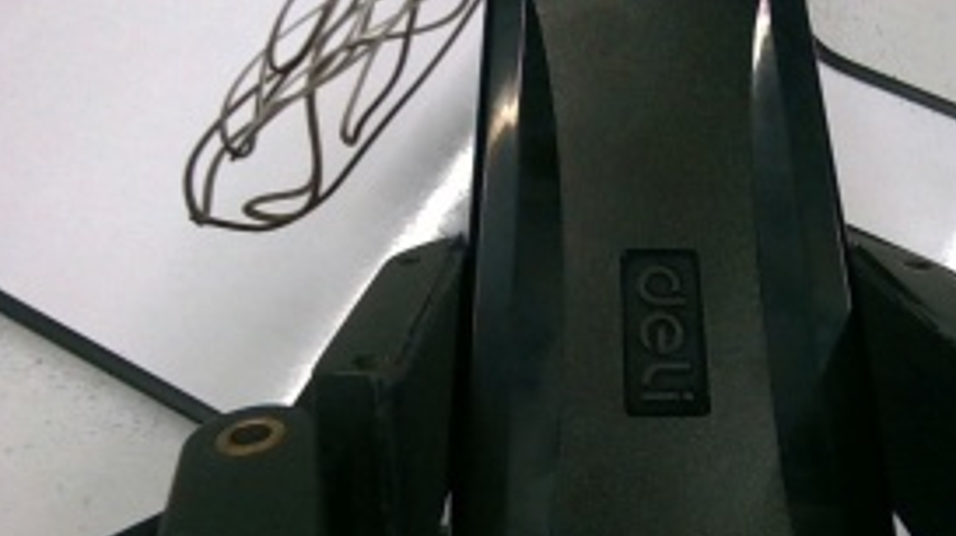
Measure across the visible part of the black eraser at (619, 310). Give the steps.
True span ~ 4.2 cm
Edge pixels: (470, 310), (849, 310)
Span in the image = 849 - 470 = 379 px
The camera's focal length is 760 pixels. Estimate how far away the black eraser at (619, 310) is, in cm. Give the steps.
Distance = focal length * true span / span in the image = 760 * 4.2 / 379 = 8.4 cm
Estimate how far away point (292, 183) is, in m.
0.148
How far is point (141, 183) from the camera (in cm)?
14.7
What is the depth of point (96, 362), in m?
0.131
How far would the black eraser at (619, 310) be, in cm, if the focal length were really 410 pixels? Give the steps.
Distance = focal length * true span / span in the image = 410 * 4.2 / 379 = 4.5 cm
